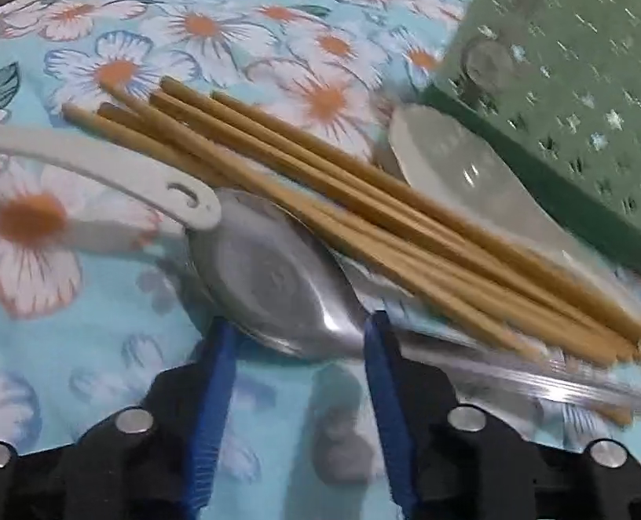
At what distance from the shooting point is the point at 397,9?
0.328 metres

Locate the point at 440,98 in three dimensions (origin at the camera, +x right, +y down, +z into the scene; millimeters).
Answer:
(63, -83, 236)

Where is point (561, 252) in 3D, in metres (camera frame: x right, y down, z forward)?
(0.106, -0.002, 0.195)

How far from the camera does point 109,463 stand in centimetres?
6.6

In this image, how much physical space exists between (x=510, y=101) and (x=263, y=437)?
189mm

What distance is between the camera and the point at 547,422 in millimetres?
142

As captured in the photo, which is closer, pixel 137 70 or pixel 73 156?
pixel 73 156

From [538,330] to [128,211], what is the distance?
148mm

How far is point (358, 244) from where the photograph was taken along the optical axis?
16.1cm

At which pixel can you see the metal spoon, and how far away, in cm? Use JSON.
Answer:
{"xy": [271, 280], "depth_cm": 12.9}

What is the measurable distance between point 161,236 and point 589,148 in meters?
0.197

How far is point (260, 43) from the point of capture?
0.221 meters

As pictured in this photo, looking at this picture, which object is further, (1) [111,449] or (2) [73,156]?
(2) [73,156]

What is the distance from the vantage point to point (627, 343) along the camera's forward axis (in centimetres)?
17.8

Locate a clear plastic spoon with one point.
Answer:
(467, 174)

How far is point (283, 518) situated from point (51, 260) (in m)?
0.093

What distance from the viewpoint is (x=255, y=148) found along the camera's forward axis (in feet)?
0.575

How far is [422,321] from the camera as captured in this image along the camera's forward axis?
0.155m

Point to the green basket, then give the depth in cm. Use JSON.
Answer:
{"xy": [601, 103], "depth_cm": 19.0}

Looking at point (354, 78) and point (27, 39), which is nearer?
point (27, 39)
